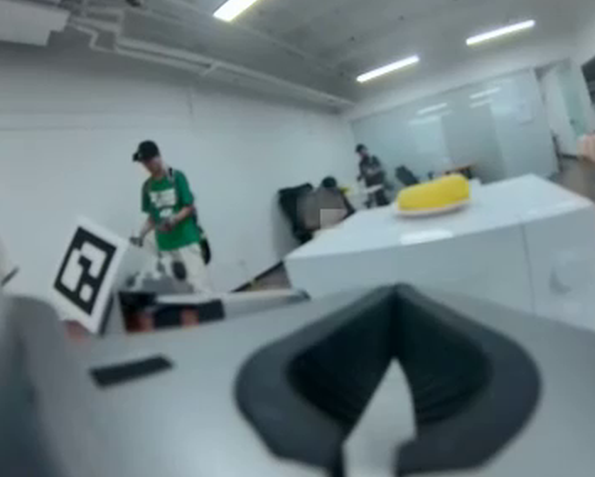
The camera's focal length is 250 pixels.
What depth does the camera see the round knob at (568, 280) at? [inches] The depth is 7.6in.
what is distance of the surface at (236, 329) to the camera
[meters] Approximately 0.077m.
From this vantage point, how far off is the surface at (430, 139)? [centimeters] 425.6cm from the camera.
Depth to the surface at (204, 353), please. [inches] It's roughly 2.5in from the lens.
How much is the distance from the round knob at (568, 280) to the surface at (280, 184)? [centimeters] My estimate is 410.1cm.
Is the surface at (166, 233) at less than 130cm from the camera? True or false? False.
